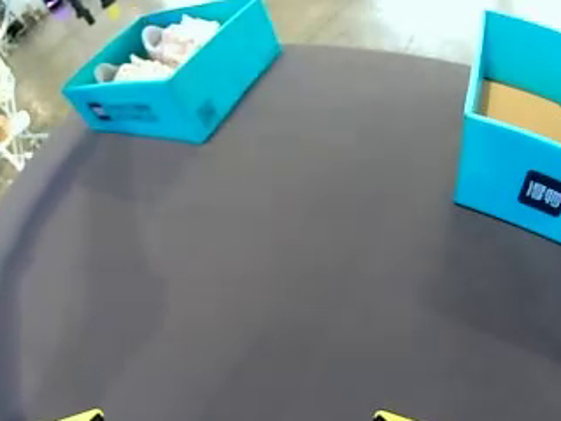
Query: ok so pixel (4, 235) and pixel (218, 272), which one is further away from the camera in this shot
Result: Pixel (4, 235).
Query: Range to pixel (86, 116), in centimetres?
Result: 73.7 cm.
Query: Say the depth of pixel (6, 107). Give it in centimetres.
Result: 205.9 cm.
Query: Need depth of pixel (46, 46) from the camera. Give it in centimetres.
Result: 477.4 cm.
Query: What is the distance between the camera and pixel (169, 420), in centimetres?
Result: 35.6 cm.
Query: I need to know if pixel (155, 306) is closer than 60 cm to the camera.
Result: Yes.
